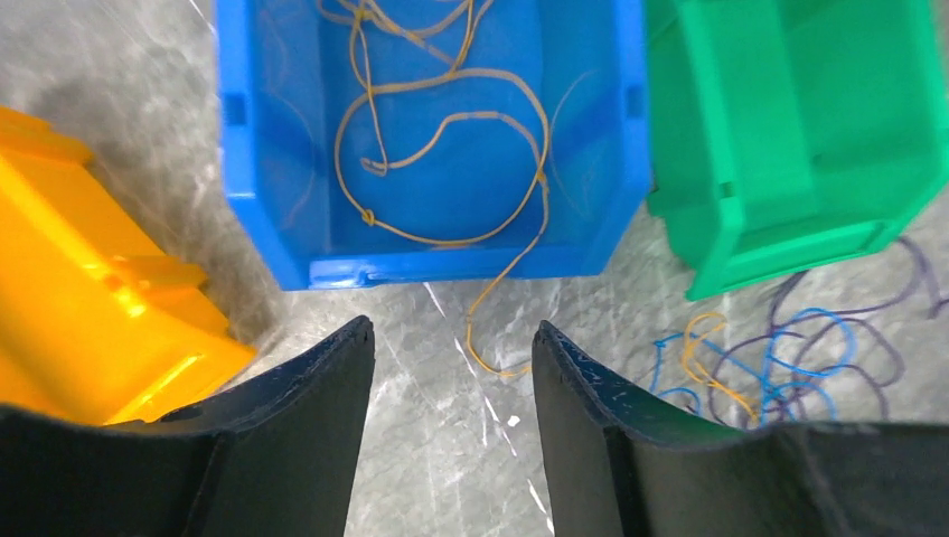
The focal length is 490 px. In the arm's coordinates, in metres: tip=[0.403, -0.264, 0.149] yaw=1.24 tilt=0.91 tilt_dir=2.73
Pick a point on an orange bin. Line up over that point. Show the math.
Orange bin: pixel (120, 351)
Spot straight below the gripper: (438, 306)
Error right in the image ≈ -0.177 m
Error up in the image ≈ -0.027 m
Image right, in the arm's axes = (cos(yaw), sin(yaw)) = (cos(1.24), sin(1.24)) = (0.325, 0.946)
Image up, in the arm's axes = (-sin(yaw), cos(yaw)) = (-0.946, 0.325)
Move = error right × image right + error up × image up = -0.177 × (0.325, 0.946) + (-0.027) × (-0.946, 0.325) = (-0.032, -0.176) m
New position = tip + move = (0.403, -0.264) + (-0.032, -0.176) = (0.371, -0.440) m
Length of the move = √((-0.032)² + (-0.176)²) = 0.179 m
Already lined up (within 0.02 m)? 0.179 ≥ 0.02, so no
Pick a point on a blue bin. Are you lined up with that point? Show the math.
Blue bin: pixel (564, 41)
Spot straight below the gripper: (438, 306)
Error right in the image ≈ 0.060 m
Error up in the image ≈ 0.136 m
Image right, in the arm's axes = (cos(yaw), sin(yaw)) = (cos(1.24), sin(1.24)) = (0.325, 0.946)
Image up, in the arm's axes = (-sin(yaw), cos(yaw)) = (-0.946, 0.325)
Move = error right × image right + error up × image up = 0.060 × (0.325, 0.946) + 0.136 × (-0.946, 0.325) = (-0.109, 0.101) m
New position = tip + move = (0.403, -0.264) + (-0.109, 0.101) = (0.294, -0.163) m
Length of the move = √((-0.109)² + 0.101²) = 0.149 m
Lined up (within 0.02 m)? 0.149 ≥ 0.02, so no
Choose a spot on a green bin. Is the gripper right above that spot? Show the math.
Green bin: pixel (799, 106)
Spot straight below the gripper: (438, 306)
Error right in the image ≈ 0.219 m
Error up in the image ≈ 0.124 m
Image right, in the arm's axes = (cos(yaw), sin(yaw)) = (cos(1.24), sin(1.24)) = (0.325, 0.946)
Image up, in the arm's axes = (-sin(yaw), cos(yaw)) = (-0.946, 0.325)
Move = error right × image right + error up × image up = 0.219 × (0.325, 0.946) + 0.124 × (-0.946, 0.325) = (-0.046, 0.247) m
New position = tip + move = (0.403, -0.264) + (-0.046, 0.247) = (0.357, -0.017) m
Length of the move = √((-0.046)² + 0.247²) = 0.251 m
Lined up (within 0.02 m)? 0.251 ≥ 0.02, so no
